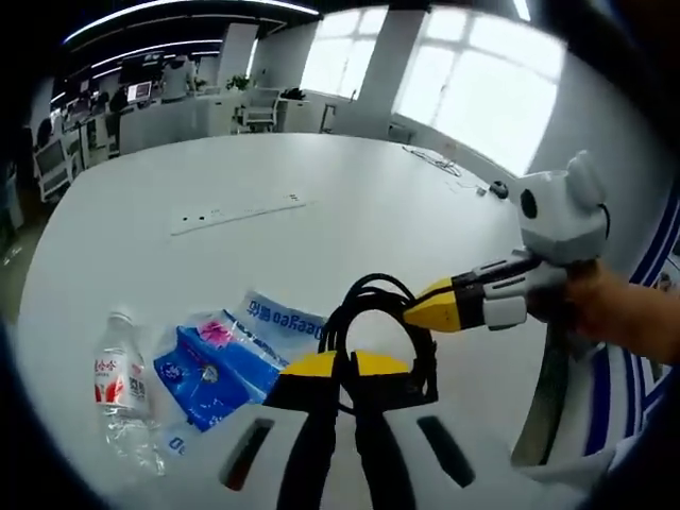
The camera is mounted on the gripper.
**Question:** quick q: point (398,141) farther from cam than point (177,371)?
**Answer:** Yep.

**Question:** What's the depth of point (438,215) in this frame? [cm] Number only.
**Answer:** 60.4

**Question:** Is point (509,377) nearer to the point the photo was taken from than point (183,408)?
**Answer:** Nope.

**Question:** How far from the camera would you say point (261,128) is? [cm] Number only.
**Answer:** 267.9

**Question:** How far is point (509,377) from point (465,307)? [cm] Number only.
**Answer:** 25.9

